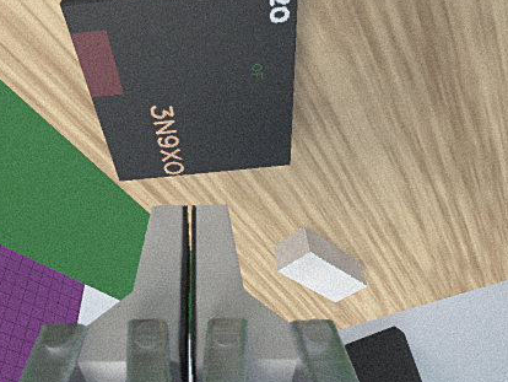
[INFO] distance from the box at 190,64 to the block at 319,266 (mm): 150
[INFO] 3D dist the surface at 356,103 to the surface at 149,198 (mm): 116
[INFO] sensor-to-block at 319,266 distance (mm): 263
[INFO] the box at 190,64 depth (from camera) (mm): 160
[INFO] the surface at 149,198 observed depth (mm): 237
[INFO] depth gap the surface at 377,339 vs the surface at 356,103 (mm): 1890
